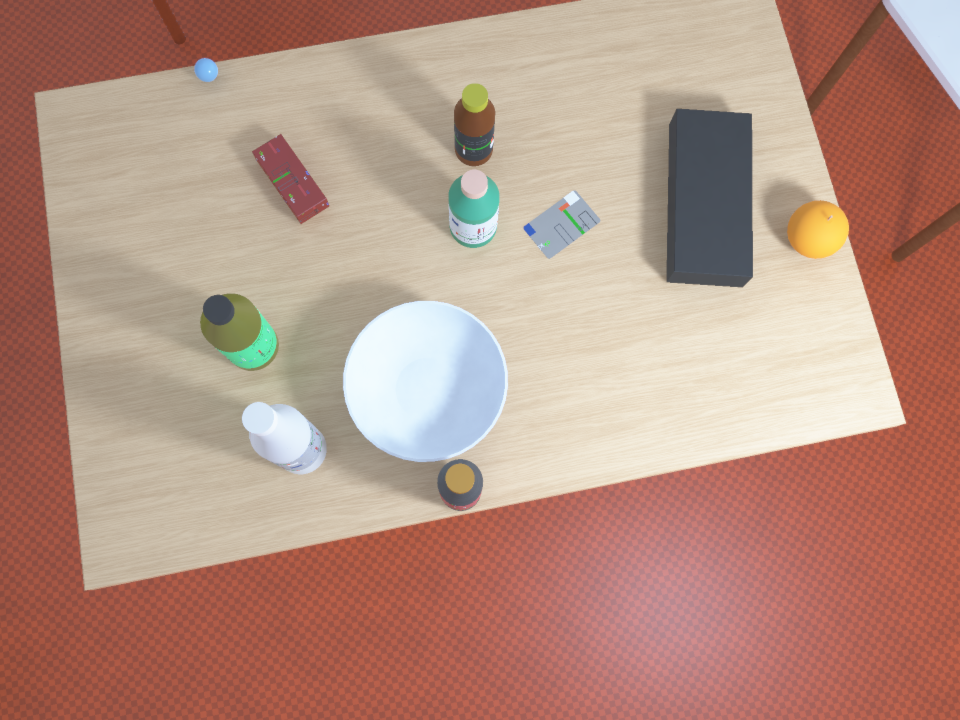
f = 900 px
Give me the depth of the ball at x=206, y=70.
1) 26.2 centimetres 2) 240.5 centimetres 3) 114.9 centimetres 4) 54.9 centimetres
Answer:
3
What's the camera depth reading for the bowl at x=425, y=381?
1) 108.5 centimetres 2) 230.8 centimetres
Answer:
1
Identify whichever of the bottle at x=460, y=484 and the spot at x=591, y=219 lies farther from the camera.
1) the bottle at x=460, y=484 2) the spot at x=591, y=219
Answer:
2
